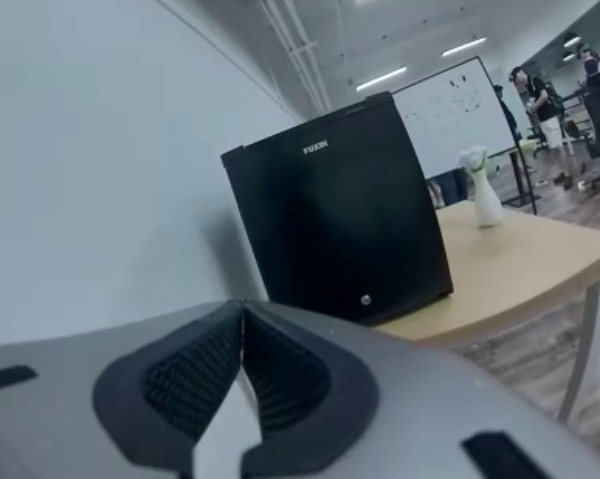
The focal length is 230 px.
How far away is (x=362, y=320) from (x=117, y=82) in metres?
0.879

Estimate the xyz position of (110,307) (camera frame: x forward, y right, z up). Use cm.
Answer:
(35.0, -33.7, -14.7)

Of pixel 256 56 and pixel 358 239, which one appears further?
pixel 256 56

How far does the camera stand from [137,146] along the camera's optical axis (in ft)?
1.538

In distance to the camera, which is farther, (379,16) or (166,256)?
(379,16)

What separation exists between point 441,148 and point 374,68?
4139mm

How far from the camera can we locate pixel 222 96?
1046 mm

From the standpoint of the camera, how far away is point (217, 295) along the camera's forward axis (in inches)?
26.18

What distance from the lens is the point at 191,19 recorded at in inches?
33.52

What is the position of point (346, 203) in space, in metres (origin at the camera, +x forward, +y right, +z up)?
(0.507, 0.100, 0.074)

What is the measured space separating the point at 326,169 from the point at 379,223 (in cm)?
16.2

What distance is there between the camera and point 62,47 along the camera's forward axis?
0.242 m

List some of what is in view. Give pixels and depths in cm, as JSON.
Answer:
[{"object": "fridge", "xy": [340, 210], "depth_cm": 50.9}]

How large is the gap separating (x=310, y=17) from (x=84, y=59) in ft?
13.108

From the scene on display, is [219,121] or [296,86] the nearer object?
[219,121]

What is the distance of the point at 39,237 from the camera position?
0.781ft

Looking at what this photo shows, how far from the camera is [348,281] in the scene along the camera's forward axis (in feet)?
1.774

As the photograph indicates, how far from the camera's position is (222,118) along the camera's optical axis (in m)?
0.982
